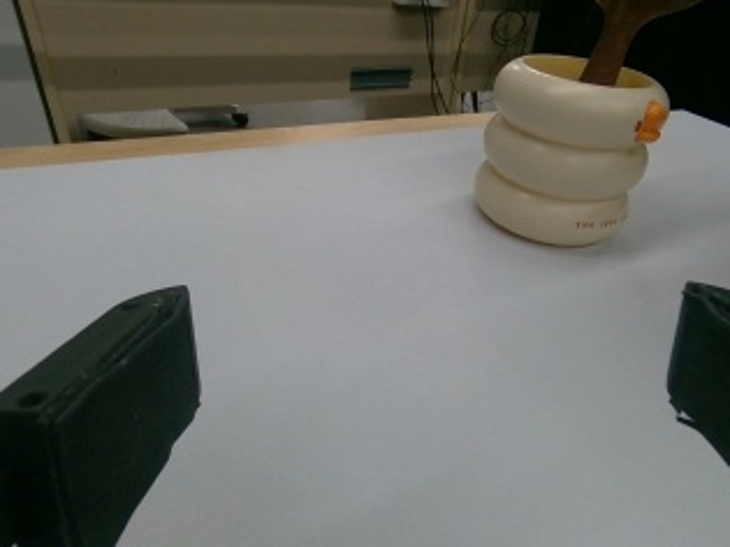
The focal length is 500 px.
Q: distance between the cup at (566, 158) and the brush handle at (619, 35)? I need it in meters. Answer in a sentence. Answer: distance from the cup at (566, 158) to the brush handle at (619, 35) is roughly 0.077 m
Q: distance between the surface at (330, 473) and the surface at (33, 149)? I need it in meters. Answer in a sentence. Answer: distance from the surface at (330, 473) to the surface at (33, 149) is roughly 0.395 m
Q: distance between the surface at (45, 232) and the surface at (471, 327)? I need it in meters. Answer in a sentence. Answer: distance from the surface at (45, 232) to the surface at (471, 327) is roughly 0.242 m
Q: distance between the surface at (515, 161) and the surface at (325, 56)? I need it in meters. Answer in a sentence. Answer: distance from the surface at (515, 161) to the surface at (325, 56) is roughly 1.296 m
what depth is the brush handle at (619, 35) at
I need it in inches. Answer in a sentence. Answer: The camera is separated from the brush handle at (619, 35) by 11.1 in.
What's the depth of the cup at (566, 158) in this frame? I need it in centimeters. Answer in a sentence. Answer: The cup at (566, 158) appears at a camera distance of 28.4 cm.
